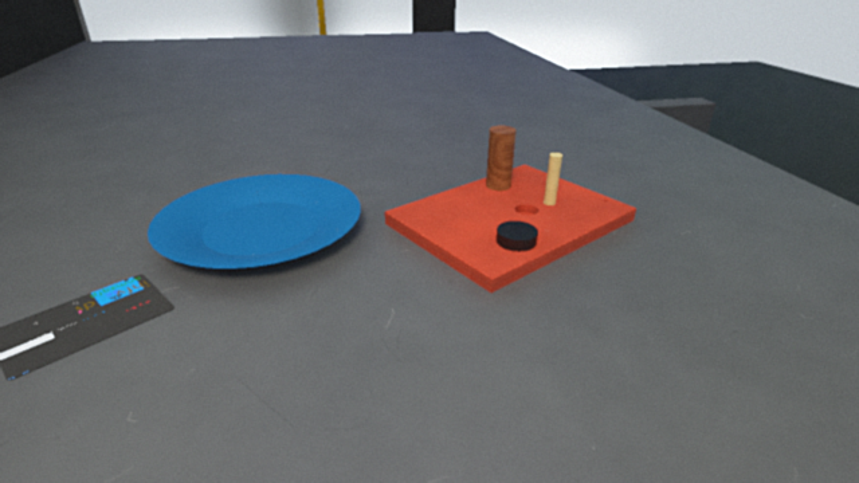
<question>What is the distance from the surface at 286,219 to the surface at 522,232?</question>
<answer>7.4 inches.</answer>
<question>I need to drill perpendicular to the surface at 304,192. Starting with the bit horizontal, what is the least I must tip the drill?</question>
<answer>69°.</answer>
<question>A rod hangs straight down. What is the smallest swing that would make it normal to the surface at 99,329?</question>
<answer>0°.</answer>
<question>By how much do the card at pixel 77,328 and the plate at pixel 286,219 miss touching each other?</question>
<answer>0.7 inches.</answer>
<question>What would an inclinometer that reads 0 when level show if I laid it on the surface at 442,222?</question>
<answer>0°.</answer>
